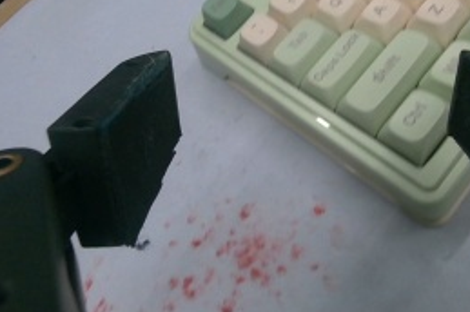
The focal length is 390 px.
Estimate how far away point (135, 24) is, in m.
0.267
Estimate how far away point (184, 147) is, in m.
0.195
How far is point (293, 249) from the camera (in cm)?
14.9
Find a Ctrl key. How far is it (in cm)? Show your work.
Pixel: (412, 133)
Endpoints: (398, 151), (440, 99)
Size in the image = √((440 - 398)² + (151 - 99)²) = 67 px
True size ≈ 2.2 cm
Distance = focal length × true size / size in the image = 390 × 2.2 / 67 = 12.8 cm
